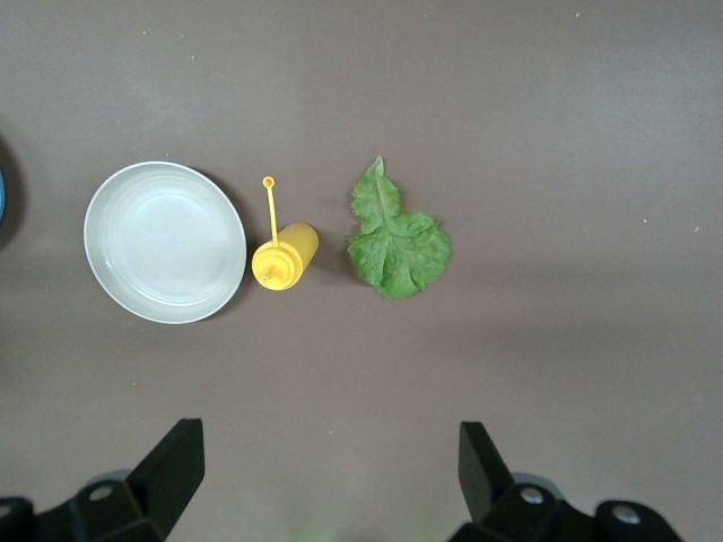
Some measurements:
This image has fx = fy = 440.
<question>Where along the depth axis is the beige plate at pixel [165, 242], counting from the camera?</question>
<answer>around 0.544 meters</answer>
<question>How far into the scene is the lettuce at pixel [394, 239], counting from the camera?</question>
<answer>around 0.528 meters</answer>
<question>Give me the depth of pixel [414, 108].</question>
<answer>around 0.505 meters</answer>
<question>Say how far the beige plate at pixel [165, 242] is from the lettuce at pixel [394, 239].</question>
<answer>around 0.285 meters</answer>
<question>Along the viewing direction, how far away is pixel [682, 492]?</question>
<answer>around 0.621 meters</answer>
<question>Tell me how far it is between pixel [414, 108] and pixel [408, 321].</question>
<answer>around 0.260 meters</answer>
